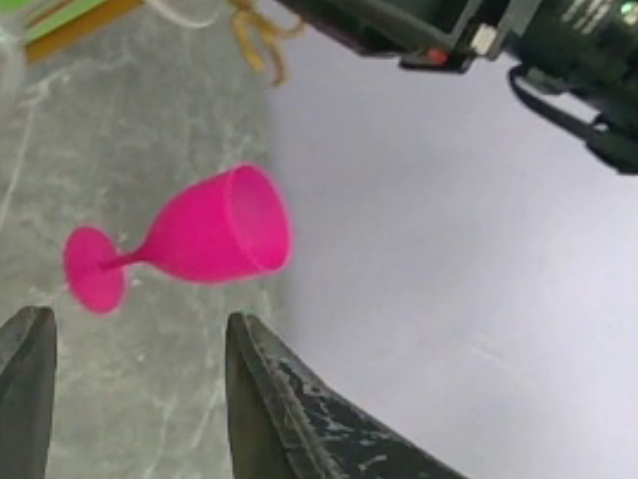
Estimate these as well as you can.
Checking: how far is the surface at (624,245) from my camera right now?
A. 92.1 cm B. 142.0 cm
A. 92.1 cm
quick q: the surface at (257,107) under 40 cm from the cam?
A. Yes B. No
B. No
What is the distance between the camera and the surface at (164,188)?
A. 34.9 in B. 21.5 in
A. 34.9 in
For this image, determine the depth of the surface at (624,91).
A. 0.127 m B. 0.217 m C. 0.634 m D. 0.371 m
D. 0.371 m
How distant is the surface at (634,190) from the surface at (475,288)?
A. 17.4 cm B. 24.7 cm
A. 17.4 cm
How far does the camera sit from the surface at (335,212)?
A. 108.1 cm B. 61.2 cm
A. 108.1 cm
